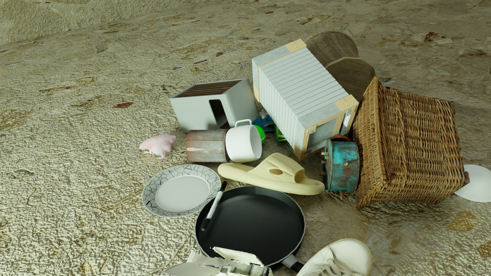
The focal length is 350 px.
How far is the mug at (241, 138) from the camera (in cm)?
90.7
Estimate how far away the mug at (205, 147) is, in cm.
95.1
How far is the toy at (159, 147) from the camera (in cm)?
99.5
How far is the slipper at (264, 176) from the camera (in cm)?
81.4
